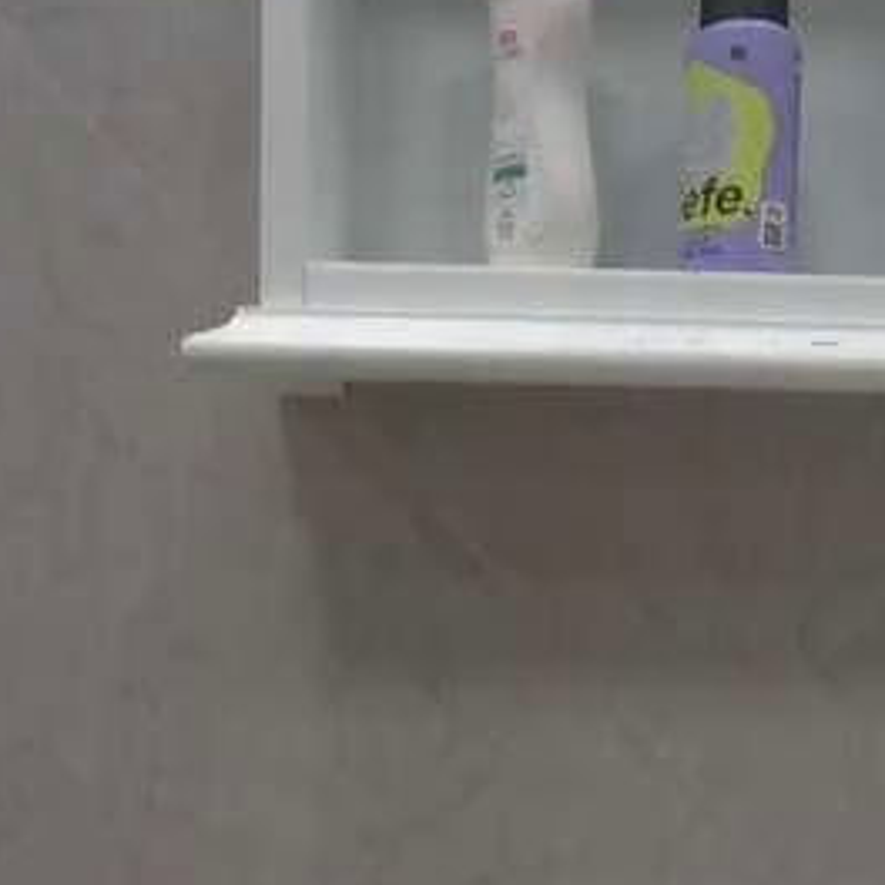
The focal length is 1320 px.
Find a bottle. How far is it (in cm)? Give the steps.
Location: (544, 212)
Opposite edges: (494, 72), (588, 72)
Span in pixels = 588 − 494 = 94 px
Real span ≈ 3.6 cm
Depth = focal length × real span / span in pixels = 1320 × 3.6 / 94 = 50.6 cm
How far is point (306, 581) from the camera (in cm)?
60.1
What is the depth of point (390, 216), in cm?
58.4
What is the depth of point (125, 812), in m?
0.611
